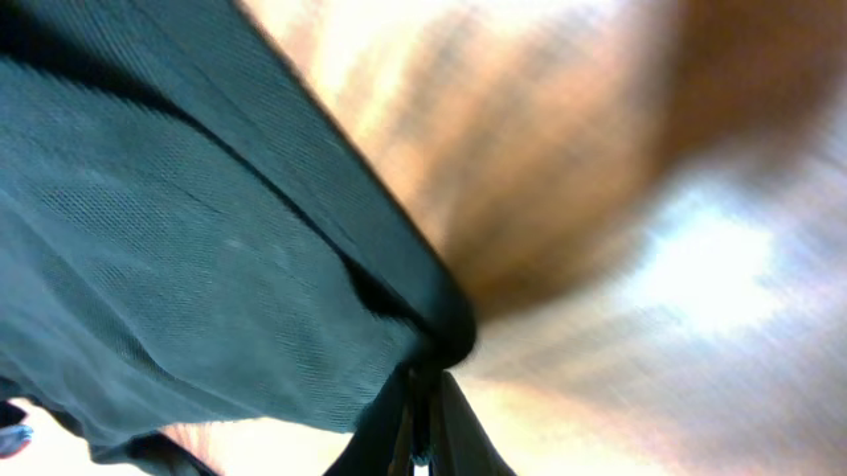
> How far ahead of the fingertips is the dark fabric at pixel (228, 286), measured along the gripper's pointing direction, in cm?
1.8 cm.
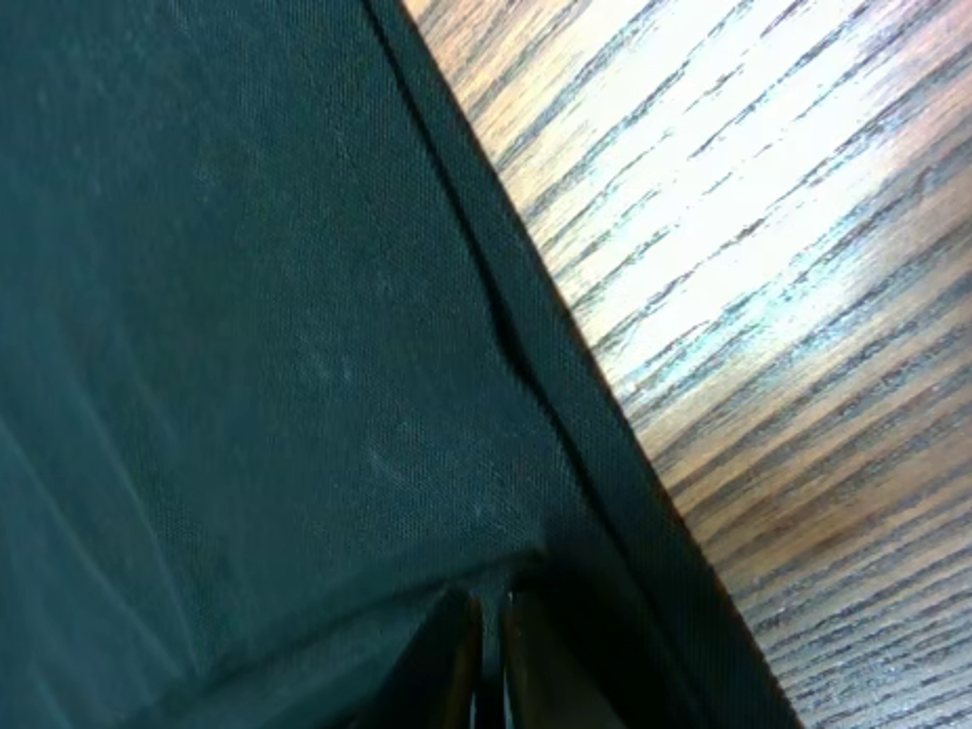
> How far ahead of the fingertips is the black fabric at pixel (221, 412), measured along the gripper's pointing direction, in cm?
6.3 cm.
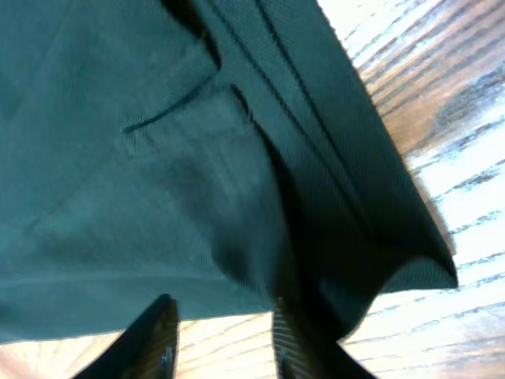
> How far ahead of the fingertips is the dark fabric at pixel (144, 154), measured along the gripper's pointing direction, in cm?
4.4 cm.
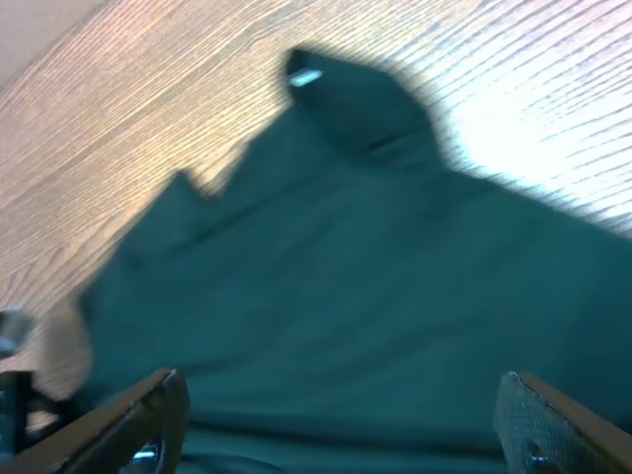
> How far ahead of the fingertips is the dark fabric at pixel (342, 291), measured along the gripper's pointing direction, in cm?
21.6 cm.
